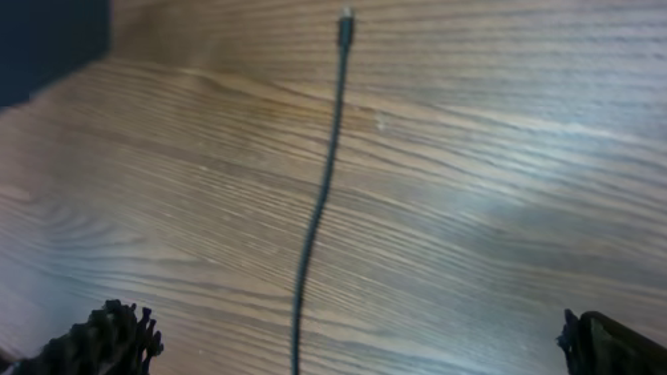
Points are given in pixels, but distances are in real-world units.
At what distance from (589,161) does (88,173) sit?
461 mm

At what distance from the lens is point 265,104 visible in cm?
35.4

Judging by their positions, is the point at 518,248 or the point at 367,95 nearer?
the point at 518,248

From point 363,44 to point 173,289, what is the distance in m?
0.277

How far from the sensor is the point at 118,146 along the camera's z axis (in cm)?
44.0

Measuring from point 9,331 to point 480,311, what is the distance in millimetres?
549

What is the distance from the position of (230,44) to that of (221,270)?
0.633 ft

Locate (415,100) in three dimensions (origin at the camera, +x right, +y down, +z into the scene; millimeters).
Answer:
(57, -60, 293)

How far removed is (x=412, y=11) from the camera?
29.2 centimetres

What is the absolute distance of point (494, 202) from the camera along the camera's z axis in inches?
10.62

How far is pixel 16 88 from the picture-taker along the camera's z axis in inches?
9.20

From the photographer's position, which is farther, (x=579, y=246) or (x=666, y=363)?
(x=579, y=246)

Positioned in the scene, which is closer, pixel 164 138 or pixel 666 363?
pixel 666 363

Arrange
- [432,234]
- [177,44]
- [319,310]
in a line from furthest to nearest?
1. [177,44]
2. [319,310]
3. [432,234]

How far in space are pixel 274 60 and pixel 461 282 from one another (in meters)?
0.222

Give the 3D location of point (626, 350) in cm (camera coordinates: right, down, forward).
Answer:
(5.2, 2.9, 7.3)

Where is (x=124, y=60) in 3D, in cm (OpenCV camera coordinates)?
(-20.5, -12.5, 43.4)

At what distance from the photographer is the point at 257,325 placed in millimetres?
363

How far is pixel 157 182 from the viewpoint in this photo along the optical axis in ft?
1.362

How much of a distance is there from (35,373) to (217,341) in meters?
0.338

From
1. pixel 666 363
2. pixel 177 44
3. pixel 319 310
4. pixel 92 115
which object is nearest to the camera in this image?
pixel 666 363

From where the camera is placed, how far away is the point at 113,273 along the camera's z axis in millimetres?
448

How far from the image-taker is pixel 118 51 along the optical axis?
438mm
